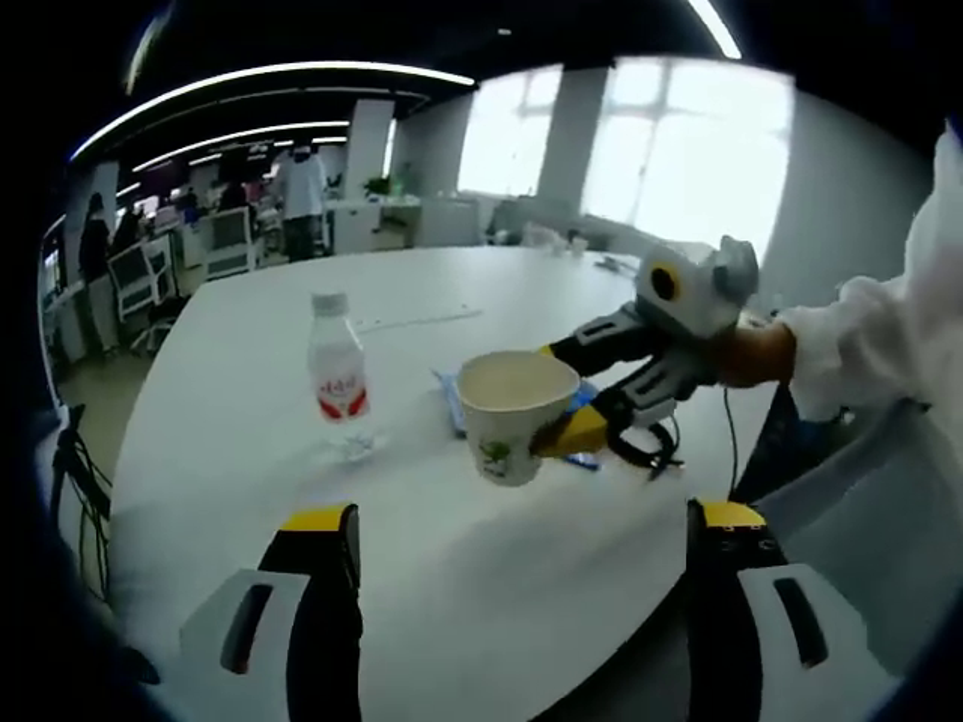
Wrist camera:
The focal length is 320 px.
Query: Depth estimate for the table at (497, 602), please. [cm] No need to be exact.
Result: 20 centimeters.
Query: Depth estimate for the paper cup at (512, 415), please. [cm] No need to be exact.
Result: 18 centimeters.
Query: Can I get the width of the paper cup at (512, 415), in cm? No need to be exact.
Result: 6 centimeters.
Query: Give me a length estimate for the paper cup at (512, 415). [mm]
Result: 92 millimeters.
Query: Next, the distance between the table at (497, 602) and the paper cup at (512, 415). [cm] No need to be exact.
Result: 16 centimeters.
